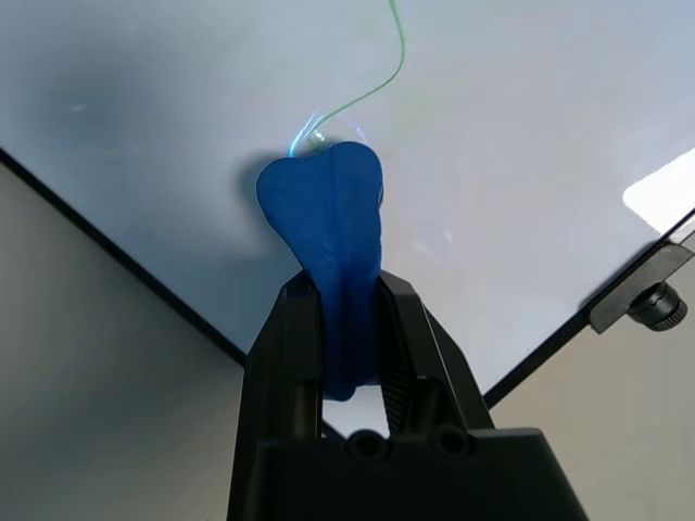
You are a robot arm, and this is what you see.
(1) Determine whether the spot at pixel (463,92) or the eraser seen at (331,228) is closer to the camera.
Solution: eraser seen at (331,228)
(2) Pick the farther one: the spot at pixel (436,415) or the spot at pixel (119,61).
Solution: spot at pixel (119,61)
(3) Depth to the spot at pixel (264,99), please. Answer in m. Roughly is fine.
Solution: 0.16
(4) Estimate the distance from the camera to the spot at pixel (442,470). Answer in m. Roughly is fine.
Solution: 0.06
